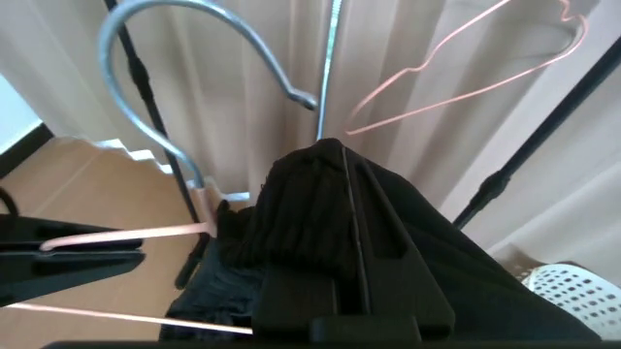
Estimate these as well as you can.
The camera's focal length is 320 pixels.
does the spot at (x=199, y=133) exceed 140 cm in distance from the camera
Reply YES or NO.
NO
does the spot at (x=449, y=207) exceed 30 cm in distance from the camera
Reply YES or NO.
YES
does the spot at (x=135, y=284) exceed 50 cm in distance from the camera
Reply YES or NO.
YES
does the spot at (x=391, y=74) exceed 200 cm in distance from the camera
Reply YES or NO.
NO
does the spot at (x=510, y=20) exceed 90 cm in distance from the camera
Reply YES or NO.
NO
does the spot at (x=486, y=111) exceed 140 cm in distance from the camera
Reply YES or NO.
NO
